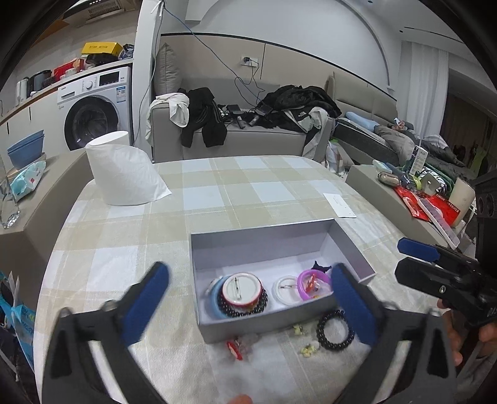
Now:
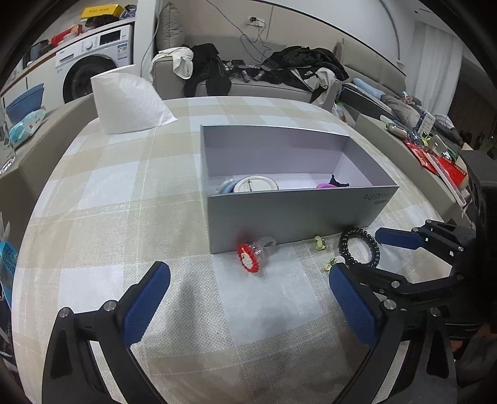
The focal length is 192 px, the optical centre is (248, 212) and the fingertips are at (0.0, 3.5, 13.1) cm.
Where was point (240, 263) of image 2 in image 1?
[228, 352]
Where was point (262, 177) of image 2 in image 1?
[248, 274]
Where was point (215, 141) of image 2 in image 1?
[203, 245]
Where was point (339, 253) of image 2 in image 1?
[316, 337]
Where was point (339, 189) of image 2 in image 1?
[313, 300]
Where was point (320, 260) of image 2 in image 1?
[297, 344]
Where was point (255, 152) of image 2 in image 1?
[242, 248]
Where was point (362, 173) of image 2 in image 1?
[344, 254]
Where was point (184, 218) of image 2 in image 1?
[181, 311]
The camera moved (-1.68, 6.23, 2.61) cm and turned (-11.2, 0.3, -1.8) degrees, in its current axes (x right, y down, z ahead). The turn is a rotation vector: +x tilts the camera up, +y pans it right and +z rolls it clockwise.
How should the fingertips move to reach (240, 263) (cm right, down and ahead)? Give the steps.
Same point in image 1: (228, 352)
Lens distortion: too large to triangulate
Estimated depth ≈ 14.6 cm
Right of the camera = (x - centre x) * depth / focal length = (240 - 248) * 14.6 / 192 = -0.6 cm
Down from the camera = (y - centre y) * depth / focal length = (263 - 212) * 14.6 / 192 = 3.9 cm
From the fingertips = (right, down, depth) - fingertips = (-0.6, 3.9, 14.6) - (0.0, 3.5, 13.1) = (-0.6, 0.4, 1.5) cm
If I closed now, would that point be between the fingertips? maybe
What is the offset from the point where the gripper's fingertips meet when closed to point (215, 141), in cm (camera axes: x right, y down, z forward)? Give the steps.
Same point in image 1: (203, 245)
Lens distortion: too large to triangulate
Estimated depth ≈ 17.5 cm
Right of the camera ≈ -3.2 cm
Down from the camera ≈ -6.9 cm
From the fingertips = (right, down, depth) - fingertips = (-3.2, -6.9, 17.5) - (0.0, 3.5, 13.1) = (-3.2, -10.4, 4.4) cm
If I closed now, would that point be between the fingertips? no
